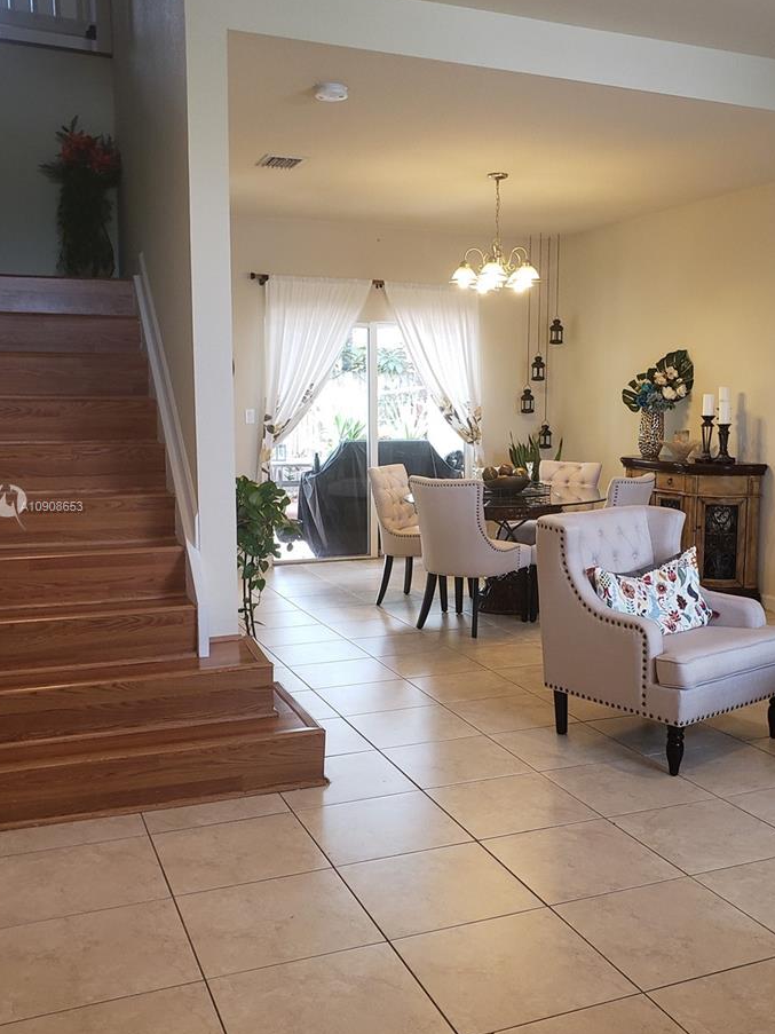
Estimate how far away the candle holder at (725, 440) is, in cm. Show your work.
Opposite edges: (721, 422), (726, 463)
True size ≈ 27.8 cm
Size in pixels = sqrt((726 - 721)^2 + (463 - 422)^2) = 41 px
Focal length ≈ 1030 px
Depth = focal length * true size / size in pixels = 1030 * 27.8 / 41 = 698.4 cm
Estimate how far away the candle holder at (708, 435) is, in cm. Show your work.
Opposite edges: (707, 415), (706, 460)
True size ≈ 31.6 cm
Size in pixels = sqrt((707 - 706)^2 + (460 - 415)^2) = 45 px
Depth = focal length * true size / size in pixels = 1030 * 31.6 / 45 = 723.3 cm
